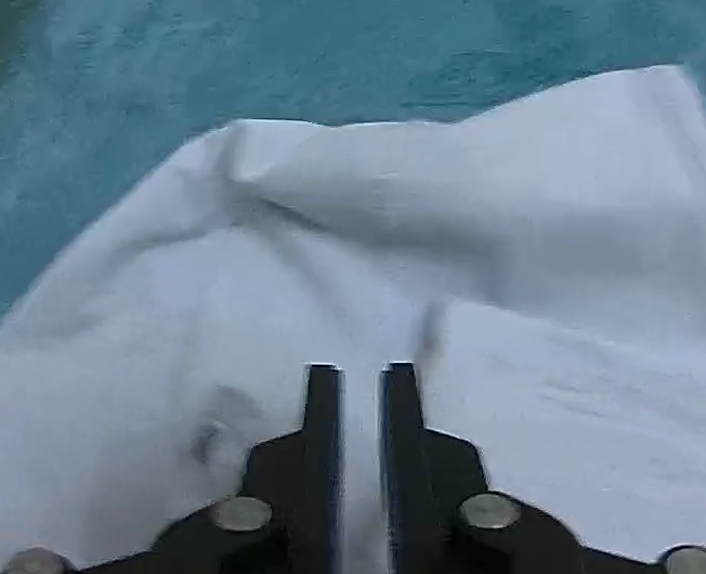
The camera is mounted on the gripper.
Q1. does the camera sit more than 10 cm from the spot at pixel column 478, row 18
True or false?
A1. True

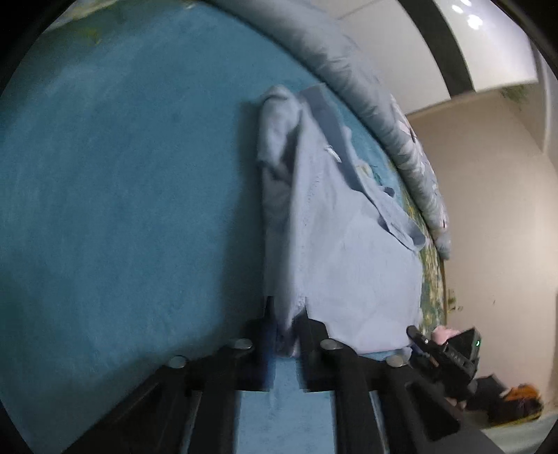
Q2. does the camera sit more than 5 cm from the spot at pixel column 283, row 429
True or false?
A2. True

